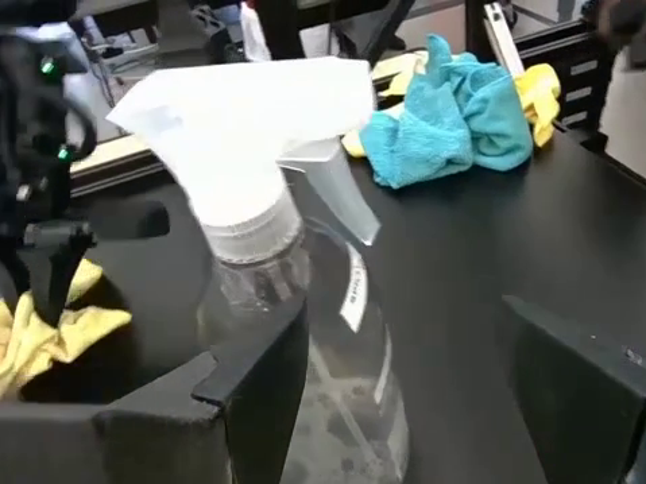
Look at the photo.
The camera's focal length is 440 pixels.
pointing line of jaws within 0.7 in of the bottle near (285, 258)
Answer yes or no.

no

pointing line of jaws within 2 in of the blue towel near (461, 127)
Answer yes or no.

no

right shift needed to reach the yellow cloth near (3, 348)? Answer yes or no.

no

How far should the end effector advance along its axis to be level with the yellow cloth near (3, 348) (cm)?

Around 18.7 cm forward.

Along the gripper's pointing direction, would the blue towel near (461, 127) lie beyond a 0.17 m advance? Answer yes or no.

yes

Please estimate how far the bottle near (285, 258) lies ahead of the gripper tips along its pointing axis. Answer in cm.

Roughly 4.4 cm ahead of the tips.

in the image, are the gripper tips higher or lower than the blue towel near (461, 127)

The gripper tips are lower in the image.

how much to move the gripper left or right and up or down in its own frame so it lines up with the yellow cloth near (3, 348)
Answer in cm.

It's 28.8 cm left and 13.1 cm down.

